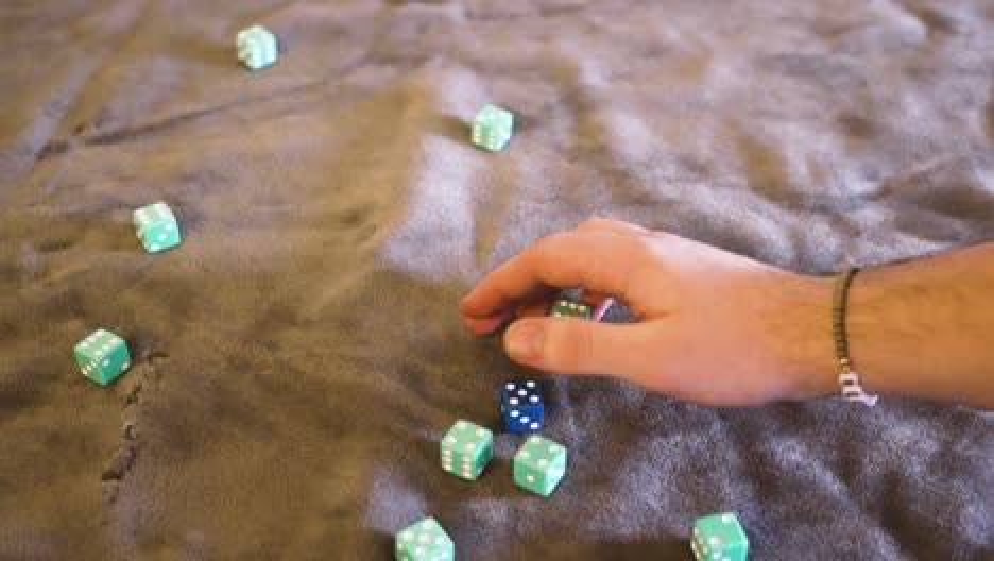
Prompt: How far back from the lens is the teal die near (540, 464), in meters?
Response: From the lens, the teal die near (540, 464) is about 0.73m away.

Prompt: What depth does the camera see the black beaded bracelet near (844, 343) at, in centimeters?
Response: The black beaded bracelet near (844, 343) appears at a camera distance of 70cm.

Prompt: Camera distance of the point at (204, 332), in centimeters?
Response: From the lens, the point at (204, 332) is about 80cm away.

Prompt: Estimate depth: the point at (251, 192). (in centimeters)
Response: The point at (251, 192) is at a depth of 89cm.

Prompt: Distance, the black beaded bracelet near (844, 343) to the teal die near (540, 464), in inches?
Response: The actual distance between the black beaded bracelet near (844, 343) and the teal die near (540, 464) is close to 6in.

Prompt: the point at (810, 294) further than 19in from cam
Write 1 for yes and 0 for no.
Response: 1

